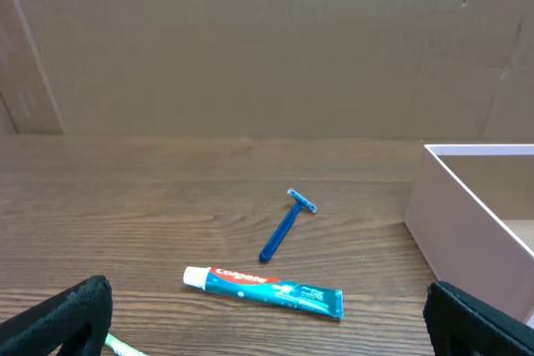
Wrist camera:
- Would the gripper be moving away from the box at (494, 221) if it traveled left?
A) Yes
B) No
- A
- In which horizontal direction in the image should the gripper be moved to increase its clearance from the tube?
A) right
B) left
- B
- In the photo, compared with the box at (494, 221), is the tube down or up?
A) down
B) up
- A
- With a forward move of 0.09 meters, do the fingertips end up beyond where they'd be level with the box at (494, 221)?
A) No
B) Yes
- A
